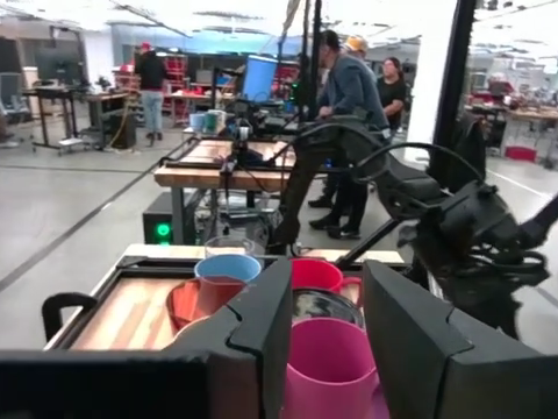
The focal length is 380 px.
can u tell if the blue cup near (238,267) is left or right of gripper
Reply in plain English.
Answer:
To bring the tool in line with the blue cup near (238,267), nudge it left.
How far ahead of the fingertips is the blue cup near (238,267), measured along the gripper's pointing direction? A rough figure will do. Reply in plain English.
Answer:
Looking down the gripper's axis, the fingertips are behind the blue cup near (238,267) by 32 cm.
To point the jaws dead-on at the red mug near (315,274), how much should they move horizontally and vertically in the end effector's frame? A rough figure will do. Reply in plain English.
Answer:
To line the gripper up with the red mug near (315,274) in its own frame, it should move 1 cm to the right and 18 cm down.
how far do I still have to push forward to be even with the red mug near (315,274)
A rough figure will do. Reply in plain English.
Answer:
In the pointing direction, the distance still to close between the jaws and the red mug near (315,274) is 33 cm.
